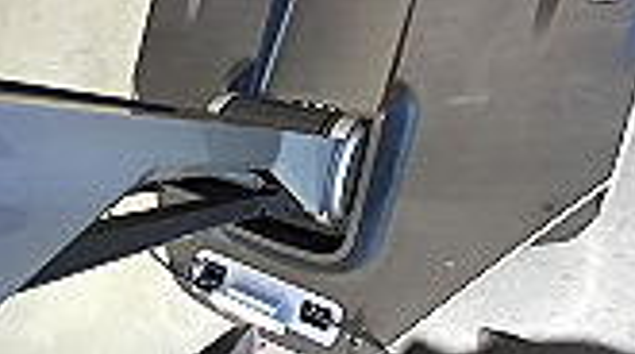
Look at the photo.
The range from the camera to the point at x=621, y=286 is 564 millimeters.
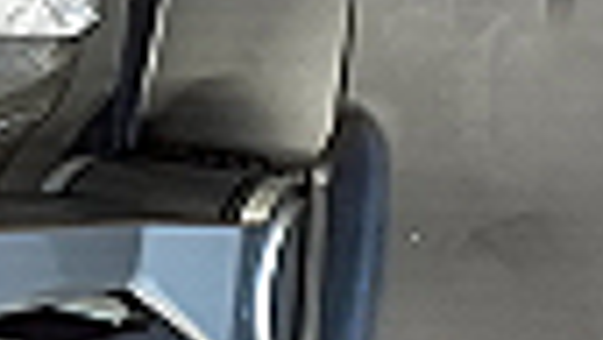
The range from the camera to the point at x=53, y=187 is 390 millimeters.
